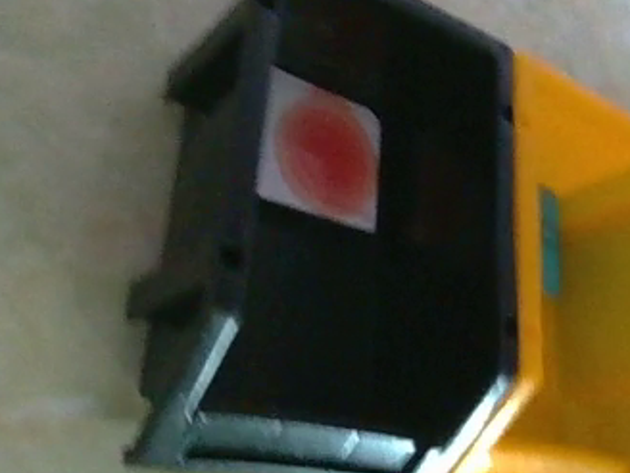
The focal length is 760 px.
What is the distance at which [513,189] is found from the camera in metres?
0.291

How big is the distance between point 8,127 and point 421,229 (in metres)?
0.164

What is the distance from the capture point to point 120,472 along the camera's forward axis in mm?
261

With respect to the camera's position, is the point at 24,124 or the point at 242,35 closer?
the point at 242,35

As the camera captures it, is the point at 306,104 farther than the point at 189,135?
Yes

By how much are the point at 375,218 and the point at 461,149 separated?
0.168ft

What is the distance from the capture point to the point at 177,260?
0.241 m

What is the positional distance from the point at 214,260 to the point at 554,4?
0.365 m

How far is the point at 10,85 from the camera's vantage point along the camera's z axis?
275 millimetres

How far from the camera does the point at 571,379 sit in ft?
1.245

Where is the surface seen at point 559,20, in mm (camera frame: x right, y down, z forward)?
(161, -142, 484)

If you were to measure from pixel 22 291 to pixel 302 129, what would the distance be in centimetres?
13.0

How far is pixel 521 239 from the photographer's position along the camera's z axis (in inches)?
11.28

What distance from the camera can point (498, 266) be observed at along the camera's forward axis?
275 millimetres

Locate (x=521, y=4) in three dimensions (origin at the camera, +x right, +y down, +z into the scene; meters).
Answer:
(0.130, -0.145, 0.464)

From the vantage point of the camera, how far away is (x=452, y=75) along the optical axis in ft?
1.056

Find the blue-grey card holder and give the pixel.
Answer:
[550, 243]

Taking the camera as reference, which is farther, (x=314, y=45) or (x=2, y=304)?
(x=314, y=45)
